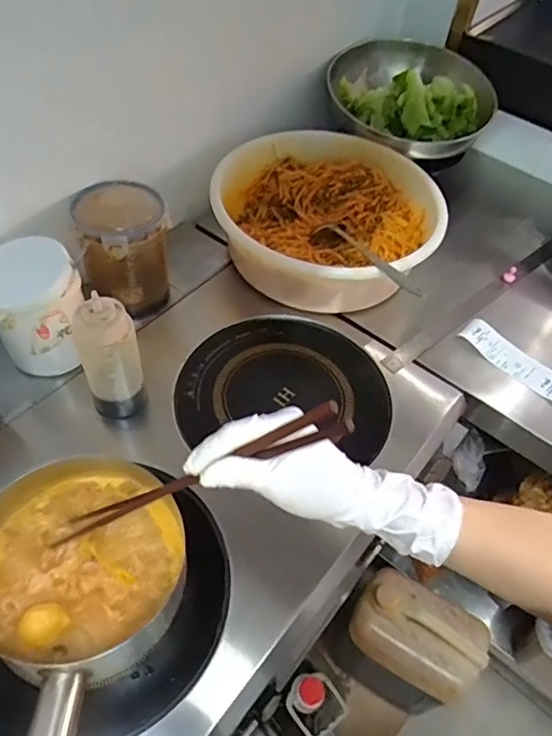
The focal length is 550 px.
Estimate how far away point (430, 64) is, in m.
0.922
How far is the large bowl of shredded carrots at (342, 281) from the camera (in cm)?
85.7
